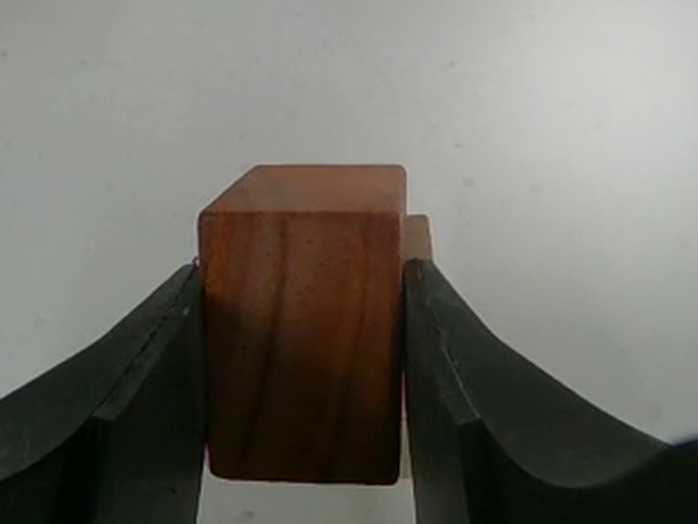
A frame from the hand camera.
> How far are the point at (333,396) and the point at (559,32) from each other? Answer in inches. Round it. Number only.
8
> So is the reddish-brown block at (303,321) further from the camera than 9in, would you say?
No
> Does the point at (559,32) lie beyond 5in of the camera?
Yes
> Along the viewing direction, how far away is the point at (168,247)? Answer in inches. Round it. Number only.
10
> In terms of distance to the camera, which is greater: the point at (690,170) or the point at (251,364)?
point at (690,170)
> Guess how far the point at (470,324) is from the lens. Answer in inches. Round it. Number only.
5
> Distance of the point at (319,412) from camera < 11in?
Yes
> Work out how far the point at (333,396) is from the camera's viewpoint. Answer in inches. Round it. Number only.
5
